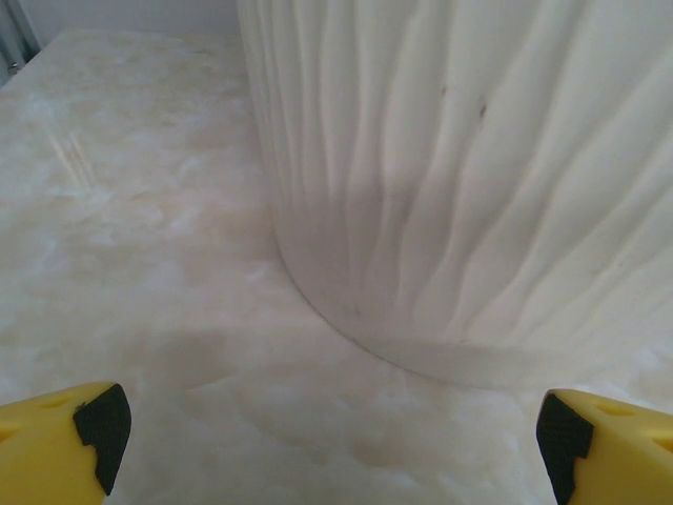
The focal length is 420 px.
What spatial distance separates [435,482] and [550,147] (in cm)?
12.8

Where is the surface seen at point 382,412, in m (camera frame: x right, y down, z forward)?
(0.022, 0.065, 0.172)

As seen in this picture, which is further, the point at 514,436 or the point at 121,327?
the point at 121,327

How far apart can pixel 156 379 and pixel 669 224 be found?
0.184m

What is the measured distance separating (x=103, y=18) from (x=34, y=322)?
348 mm

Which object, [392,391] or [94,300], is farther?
[94,300]

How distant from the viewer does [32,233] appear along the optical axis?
23.0 centimetres

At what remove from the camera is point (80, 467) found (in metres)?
0.078

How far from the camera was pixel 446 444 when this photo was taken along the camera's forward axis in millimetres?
164

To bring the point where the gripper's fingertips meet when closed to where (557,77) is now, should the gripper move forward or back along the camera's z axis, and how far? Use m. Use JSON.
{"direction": "back", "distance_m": 0.019}

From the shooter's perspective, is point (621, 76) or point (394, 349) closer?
point (621, 76)

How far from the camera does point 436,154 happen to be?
9.9 cm

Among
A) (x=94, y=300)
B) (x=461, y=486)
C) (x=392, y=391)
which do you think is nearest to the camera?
(x=461, y=486)

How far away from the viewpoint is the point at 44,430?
2.72 inches

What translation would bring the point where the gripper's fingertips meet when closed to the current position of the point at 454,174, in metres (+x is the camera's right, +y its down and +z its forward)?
(0.030, -0.054, 0.006)

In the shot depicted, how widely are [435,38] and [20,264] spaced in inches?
9.15

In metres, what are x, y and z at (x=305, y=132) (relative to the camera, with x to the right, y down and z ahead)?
(-0.007, -0.038, 0.125)

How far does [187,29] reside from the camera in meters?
0.411

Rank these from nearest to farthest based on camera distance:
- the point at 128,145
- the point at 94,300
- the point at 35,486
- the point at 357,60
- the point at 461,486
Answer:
the point at 35,486 → the point at 357,60 → the point at 461,486 → the point at 94,300 → the point at 128,145

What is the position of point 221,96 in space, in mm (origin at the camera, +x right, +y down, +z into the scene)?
(-88, -130, 335)

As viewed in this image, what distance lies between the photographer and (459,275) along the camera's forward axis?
0.126m

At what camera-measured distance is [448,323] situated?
0.147 m

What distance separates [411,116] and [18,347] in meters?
0.197

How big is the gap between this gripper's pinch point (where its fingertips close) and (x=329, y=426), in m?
0.081

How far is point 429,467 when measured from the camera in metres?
0.158

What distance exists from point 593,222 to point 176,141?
27.0 cm

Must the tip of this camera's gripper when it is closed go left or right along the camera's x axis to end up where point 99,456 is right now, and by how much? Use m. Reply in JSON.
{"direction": "left", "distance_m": 0.048}
